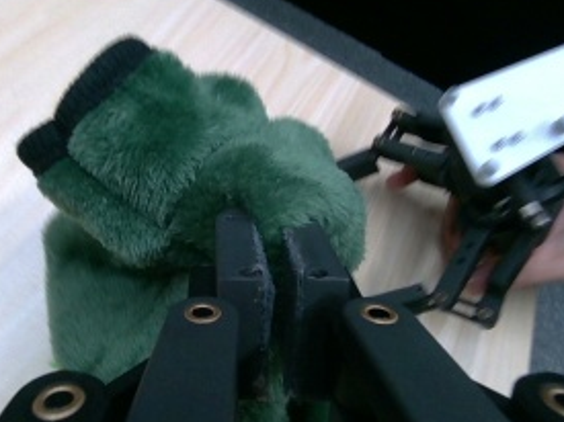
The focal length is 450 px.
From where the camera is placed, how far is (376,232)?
1.080 ft

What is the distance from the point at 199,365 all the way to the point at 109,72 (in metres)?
0.098

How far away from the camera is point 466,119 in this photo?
21.9cm

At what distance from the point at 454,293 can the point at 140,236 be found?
0.187 metres

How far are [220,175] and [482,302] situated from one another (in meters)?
0.195

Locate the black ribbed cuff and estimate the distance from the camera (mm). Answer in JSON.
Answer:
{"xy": [81, 97], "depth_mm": 121}

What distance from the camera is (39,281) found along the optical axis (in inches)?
8.93

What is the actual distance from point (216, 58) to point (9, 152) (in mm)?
183

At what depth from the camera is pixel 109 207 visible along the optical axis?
124 millimetres

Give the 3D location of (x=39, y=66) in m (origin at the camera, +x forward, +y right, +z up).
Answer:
(0.302, -0.175, 0.105)

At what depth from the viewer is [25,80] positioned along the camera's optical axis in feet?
0.956

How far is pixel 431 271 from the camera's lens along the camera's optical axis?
1.074ft

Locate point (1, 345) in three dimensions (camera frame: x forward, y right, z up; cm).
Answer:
(20.4, -14.0, -6.7)

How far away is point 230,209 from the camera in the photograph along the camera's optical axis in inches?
4.45

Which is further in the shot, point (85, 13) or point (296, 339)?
point (85, 13)

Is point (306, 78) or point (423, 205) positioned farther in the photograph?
point (306, 78)

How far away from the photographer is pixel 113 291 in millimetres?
151

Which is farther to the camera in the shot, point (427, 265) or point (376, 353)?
point (427, 265)
